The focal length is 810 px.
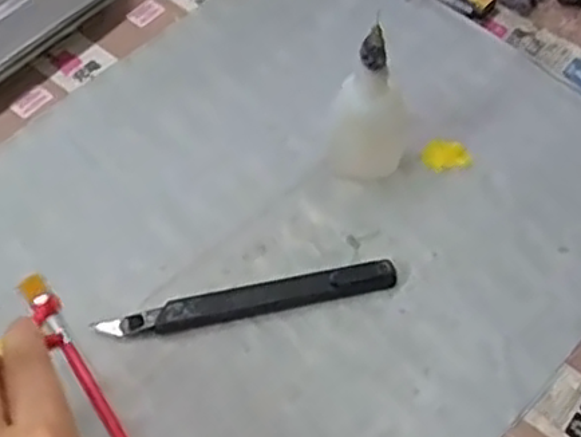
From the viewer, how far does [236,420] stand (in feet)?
1.277

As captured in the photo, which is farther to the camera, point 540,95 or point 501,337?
point 540,95

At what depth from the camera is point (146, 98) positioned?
49.3 cm

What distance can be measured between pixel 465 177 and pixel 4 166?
10.30 inches

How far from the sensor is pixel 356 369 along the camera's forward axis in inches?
15.80

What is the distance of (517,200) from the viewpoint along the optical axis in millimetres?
456

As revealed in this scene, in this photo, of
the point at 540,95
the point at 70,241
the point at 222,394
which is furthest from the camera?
the point at 540,95

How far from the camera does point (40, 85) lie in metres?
0.497

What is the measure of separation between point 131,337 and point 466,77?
25.5 cm

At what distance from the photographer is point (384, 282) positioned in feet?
1.380

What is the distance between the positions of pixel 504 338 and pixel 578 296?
0.161 feet

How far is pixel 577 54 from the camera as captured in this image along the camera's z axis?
503 millimetres

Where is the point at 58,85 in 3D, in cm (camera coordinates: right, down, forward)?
(-14.1, -8.1, 49.7)

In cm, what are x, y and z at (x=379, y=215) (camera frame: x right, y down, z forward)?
(4.9, -0.2, 44.7)

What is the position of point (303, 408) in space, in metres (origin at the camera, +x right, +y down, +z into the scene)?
(0.006, 0.090, 0.392)

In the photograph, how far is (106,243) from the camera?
0.443 metres

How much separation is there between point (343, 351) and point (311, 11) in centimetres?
24.0

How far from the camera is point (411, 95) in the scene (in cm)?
49.7

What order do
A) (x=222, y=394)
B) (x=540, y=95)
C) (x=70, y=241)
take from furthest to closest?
(x=540, y=95), (x=70, y=241), (x=222, y=394)

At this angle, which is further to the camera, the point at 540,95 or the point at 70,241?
the point at 540,95

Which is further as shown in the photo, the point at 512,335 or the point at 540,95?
the point at 540,95

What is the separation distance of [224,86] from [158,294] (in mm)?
147

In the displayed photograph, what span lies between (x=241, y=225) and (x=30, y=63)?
176mm
